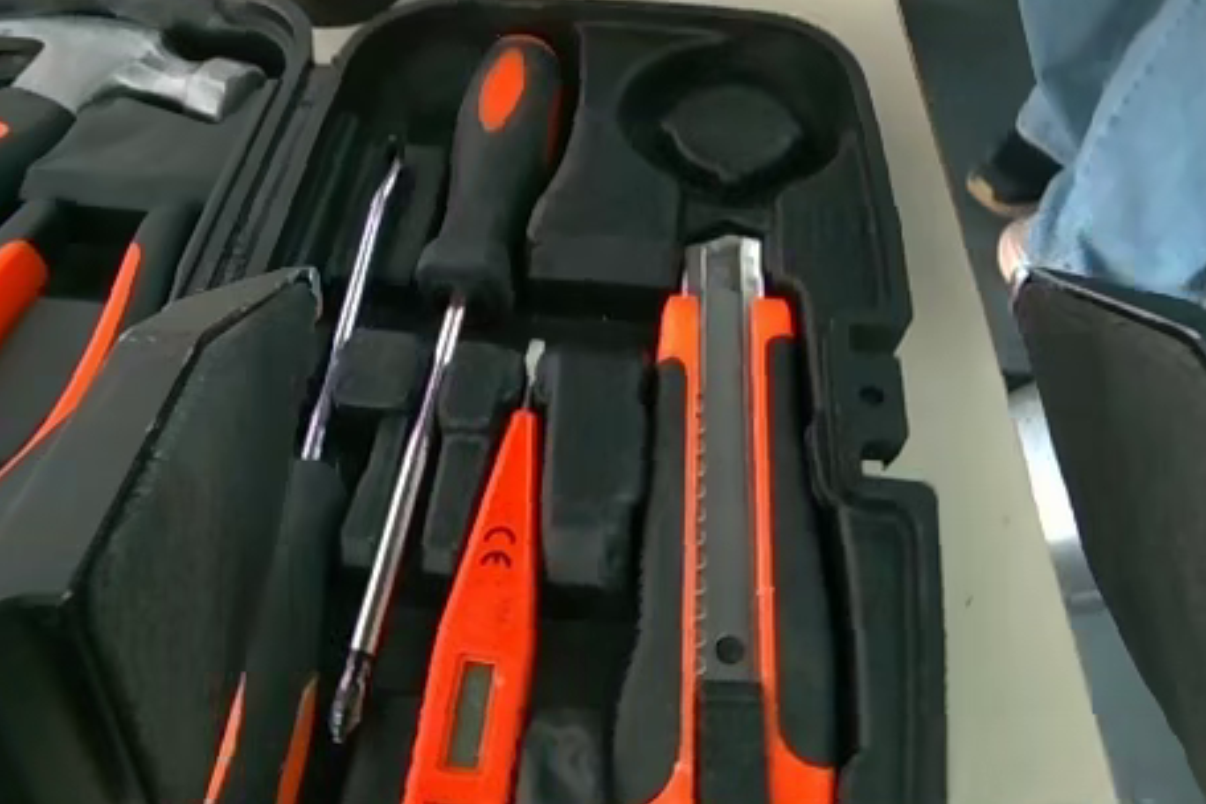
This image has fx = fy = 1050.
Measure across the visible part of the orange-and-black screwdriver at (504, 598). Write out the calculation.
Actual span ≈ 1.5 cm
Endpoints: (453, 588), (536, 605)
Span in pixels = sqrt((536 - 453)^2 + (605 - 588)^2) = 85 px
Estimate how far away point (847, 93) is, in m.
0.264
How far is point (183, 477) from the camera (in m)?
0.070
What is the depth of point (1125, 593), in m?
0.082
